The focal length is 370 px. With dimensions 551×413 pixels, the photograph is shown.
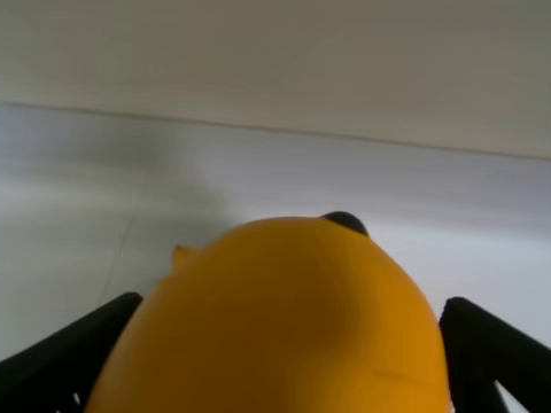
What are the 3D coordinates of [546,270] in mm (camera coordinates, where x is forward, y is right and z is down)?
(189, 138, 32)

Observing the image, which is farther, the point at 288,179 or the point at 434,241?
the point at 288,179

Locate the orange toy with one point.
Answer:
(279, 356)

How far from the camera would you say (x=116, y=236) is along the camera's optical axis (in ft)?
0.651

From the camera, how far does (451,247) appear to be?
0.640 ft

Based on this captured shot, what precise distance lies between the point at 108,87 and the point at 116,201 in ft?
0.241

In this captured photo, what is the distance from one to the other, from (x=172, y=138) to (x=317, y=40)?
0.108m

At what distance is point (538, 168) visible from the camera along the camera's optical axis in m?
0.224

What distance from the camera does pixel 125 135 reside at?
0.236 meters

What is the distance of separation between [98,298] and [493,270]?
0.648ft

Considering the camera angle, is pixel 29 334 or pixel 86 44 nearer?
pixel 29 334

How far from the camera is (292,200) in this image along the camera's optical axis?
0.211 metres

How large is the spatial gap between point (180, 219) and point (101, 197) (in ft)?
0.164

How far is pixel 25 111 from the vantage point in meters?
0.247

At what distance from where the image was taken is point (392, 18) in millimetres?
167

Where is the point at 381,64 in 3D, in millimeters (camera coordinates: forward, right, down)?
(188, 53, -71)

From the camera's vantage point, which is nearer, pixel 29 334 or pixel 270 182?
pixel 29 334

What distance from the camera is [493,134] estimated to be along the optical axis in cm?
21.7
